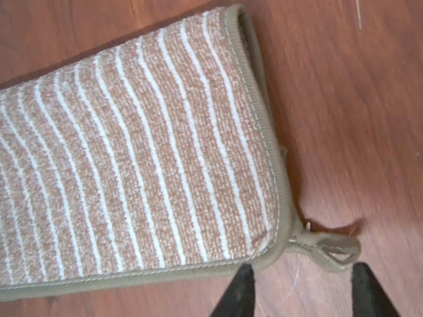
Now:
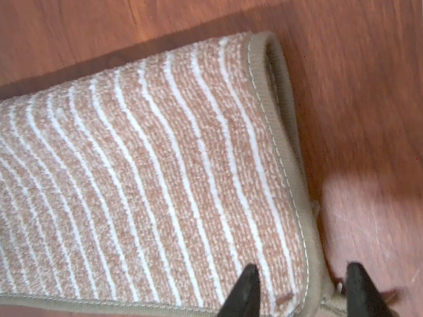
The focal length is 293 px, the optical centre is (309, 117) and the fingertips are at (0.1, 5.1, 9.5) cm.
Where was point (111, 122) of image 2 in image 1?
[110, 90]
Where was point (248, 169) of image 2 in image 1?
[225, 119]
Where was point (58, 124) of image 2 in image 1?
[62, 97]
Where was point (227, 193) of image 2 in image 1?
[208, 145]
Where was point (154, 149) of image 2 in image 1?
[146, 114]
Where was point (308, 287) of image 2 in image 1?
[279, 220]
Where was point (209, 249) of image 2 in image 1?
[192, 201]
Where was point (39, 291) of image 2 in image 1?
[22, 279]
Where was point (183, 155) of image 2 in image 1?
[170, 116]
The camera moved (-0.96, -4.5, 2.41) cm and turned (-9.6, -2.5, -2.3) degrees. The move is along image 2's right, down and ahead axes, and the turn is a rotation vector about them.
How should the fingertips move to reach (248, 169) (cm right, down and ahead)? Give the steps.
Same point in image 1: (225, 119)
Lens distortion: small
Without the rotation = (225, 119) rotated by (9.6, 2.5, 2.3) degrees = (239, 67)
Shift in y = 67 - 169 = -102 px
Pixels from centre = 67 - 117 = -50 px
Depth = (focal length × move down - pixels from centre × move ahead) / shift = (293 × (-4.5) - (-50) × 2.41) / (-102) = (-1318.5 - (-120.5)) / (-102) = -1198 / (-102) = 11.7 cm
Right of the camera = (x - centre x) × depth / focal length = (248 - 309) × 11.7 / 293 = -2.4 cm
Down from the camera = (y - centre y) × depth / focal length = (169 - 117) × 11.7 / 293 = 2.1 cm
Offset = (right, down, depth) - fingertips = (-2.4, 2.1, 11.7) - (0.1, 5.1, 9.5) = (-2.5, -3.0, 2.2) cm
Between the fingers? no
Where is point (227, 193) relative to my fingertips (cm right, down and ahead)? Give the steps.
Same point in image 1: (208, 145)
Lens distortion: small
Without the rotation = (208, 145) rotated by (9.6, 2.5, 2.3) degrees = (222, 92)
Shift in y = 92 - 193 = -101 px
Pixels from centre = 92 - 117 = -25 px
Depth = (focal length × move down - pixels from centre × move ahead) / shift = (293 × (-4.5) - (-25) × 2.41) / (-101) = (-1318.5 - (-60.25)) / (-101) = -1258.25 / (-101) = 12.5 cm
Right of the camera ≈ -3.5 cm
Down from the camera ≈ 3.0 cm
Offset = (right, down, depth) - fingertips = (-3.5, 3.0, 12.5) - (0.1, 5.1, 9.5) = (-3.6, -2.1, 3.0) cm
Between the fingers? no
